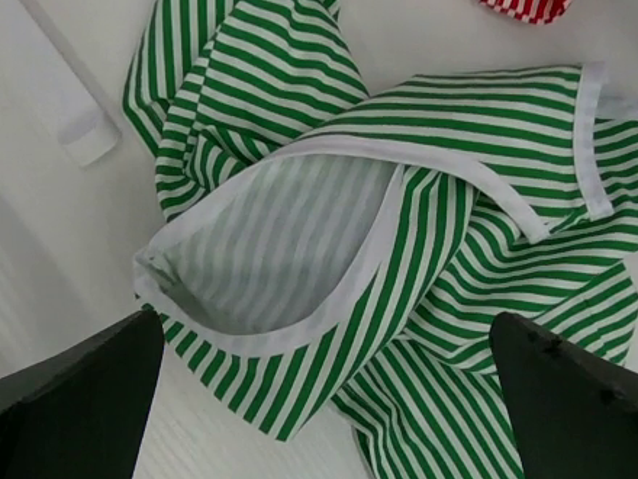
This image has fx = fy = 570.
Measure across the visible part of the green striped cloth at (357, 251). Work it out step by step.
Real size: about 28.6 cm
Edges: (156, 172), (622, 356)
Size in pixels = sqrt((622 - 156)^2 + (356 - 172)^2) = 501 px
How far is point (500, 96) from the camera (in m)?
0.295
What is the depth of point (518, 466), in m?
0.325
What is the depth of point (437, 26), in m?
0.346
